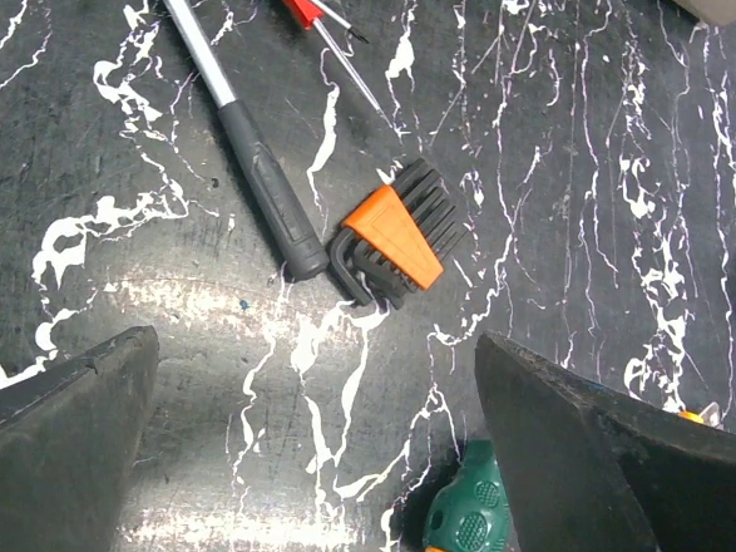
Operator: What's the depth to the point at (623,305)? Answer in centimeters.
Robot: 35 centimeters.
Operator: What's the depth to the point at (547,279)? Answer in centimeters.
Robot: 32 centimeters.
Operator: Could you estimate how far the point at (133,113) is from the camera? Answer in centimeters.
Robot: 21 centimeters.
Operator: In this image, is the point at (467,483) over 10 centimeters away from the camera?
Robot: Yes.
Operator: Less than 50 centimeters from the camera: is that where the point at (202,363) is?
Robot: Yes.
